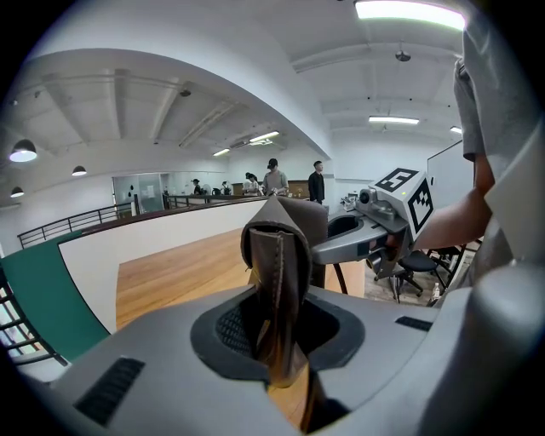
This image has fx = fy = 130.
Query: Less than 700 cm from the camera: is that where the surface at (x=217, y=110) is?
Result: Yes
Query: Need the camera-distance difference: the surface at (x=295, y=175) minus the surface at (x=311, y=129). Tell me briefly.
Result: By about 256 cm.
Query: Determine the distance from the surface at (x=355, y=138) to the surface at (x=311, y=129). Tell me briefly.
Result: Straight line: 226 cm.
